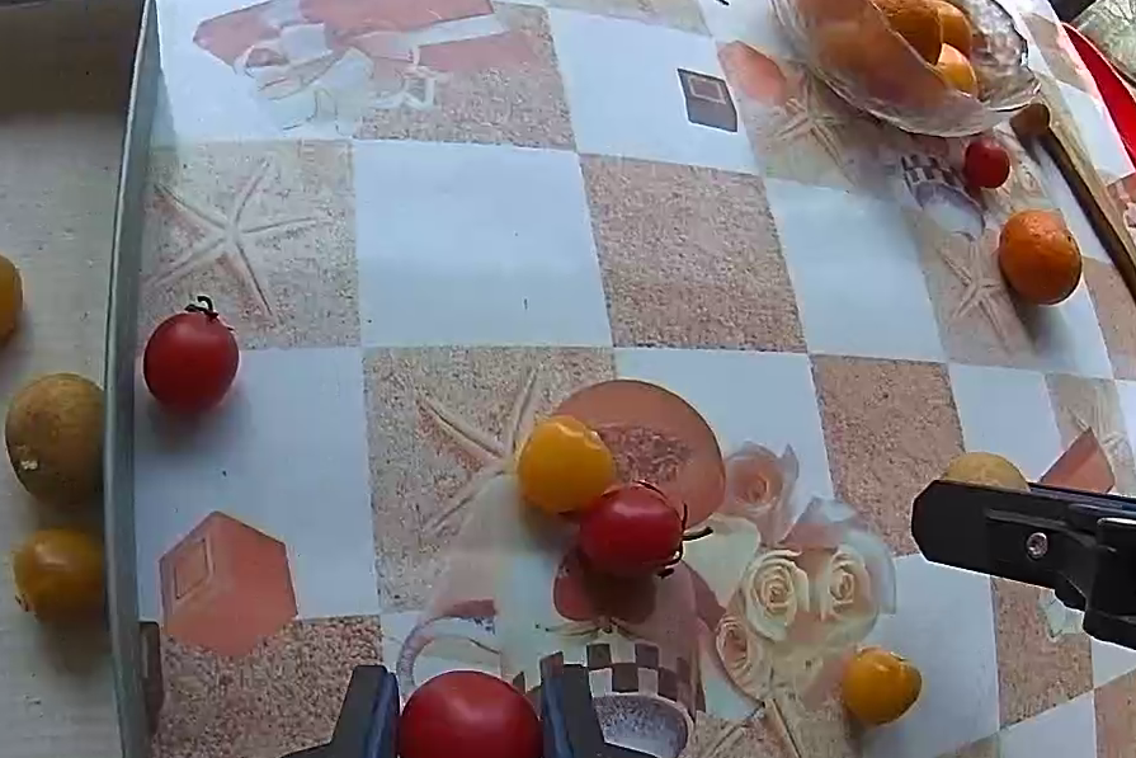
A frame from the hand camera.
Judging sizes from this photo as if everything were the same distance away, would you overestimate or underestimate the size of the small yellow tomato at (564, 464) relative to the red cherry tomato at (465, 728)? underestimate
To make 'the small yellow tomato at (564, 464) is ___ the camera than the red cherry tomato at (465, 728)' true, which would you put in the blank, farther from or closer to? farther from
When a scanner sweeps this picture from top to bottom, does it reach the small yellow tomato at (564, 464) earlier than the red cherry tomato at (465, 728)? yes
